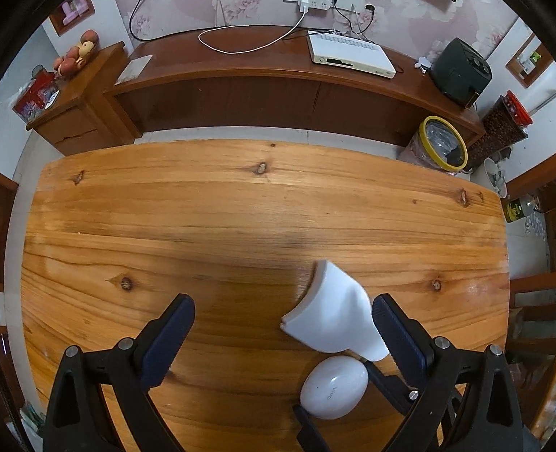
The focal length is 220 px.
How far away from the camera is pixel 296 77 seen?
0.63m

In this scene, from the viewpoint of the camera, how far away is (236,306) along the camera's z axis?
5.90 inches

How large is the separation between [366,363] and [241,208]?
15.4 centimetres

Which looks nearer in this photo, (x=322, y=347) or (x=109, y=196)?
(x=322, y=347)

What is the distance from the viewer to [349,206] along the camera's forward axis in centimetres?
17.5

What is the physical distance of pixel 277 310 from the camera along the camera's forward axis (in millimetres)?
151

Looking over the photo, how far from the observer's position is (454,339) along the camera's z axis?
0.15m

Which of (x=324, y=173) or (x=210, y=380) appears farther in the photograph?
(x=324, y=173)

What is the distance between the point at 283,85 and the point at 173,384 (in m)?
0.84

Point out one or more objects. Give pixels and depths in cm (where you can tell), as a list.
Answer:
- low wooden cabinet (244, 96): 74.6 cm
- case (332, 386): 11.8 cm
- white set-top box (349, 55): 59.7 cm
- yellow-rimmed jar (443, 143): 69.9 cm
- black speaker (461, 71)

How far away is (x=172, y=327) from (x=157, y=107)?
1002 mm

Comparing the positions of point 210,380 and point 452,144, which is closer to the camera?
point 210,380

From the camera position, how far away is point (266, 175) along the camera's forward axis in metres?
0.18

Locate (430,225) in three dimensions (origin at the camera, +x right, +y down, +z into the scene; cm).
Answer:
(14.6, -0.2, 17.7)

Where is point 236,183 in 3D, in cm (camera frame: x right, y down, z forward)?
(-3.3, -3.4, 17.3)

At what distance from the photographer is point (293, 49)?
642 mm

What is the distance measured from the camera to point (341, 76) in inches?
24.12

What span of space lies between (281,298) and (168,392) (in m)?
0.13
